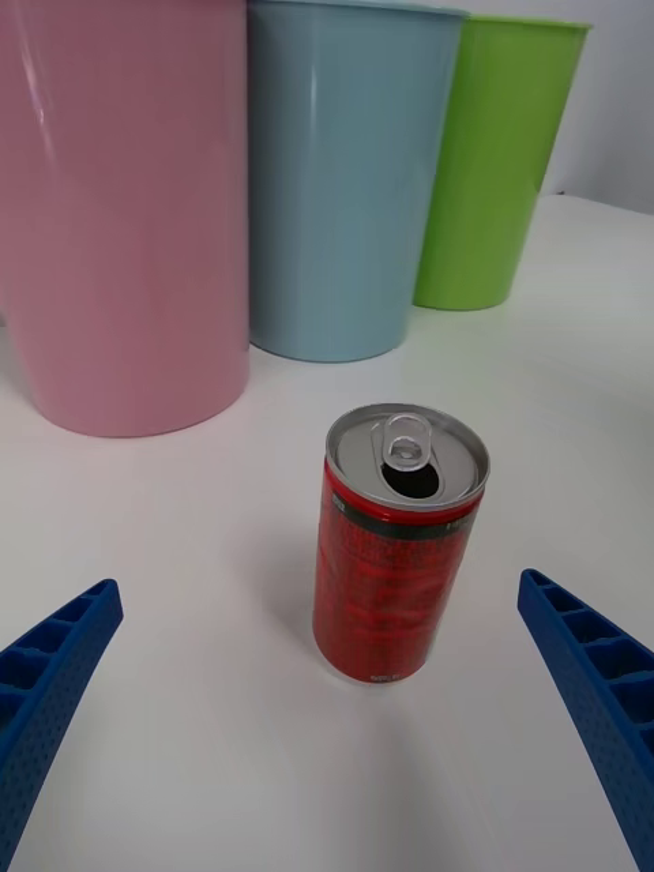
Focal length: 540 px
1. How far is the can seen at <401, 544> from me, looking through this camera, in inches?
6.4 in
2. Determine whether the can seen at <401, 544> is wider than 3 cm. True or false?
true
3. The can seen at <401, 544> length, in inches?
4.3 in
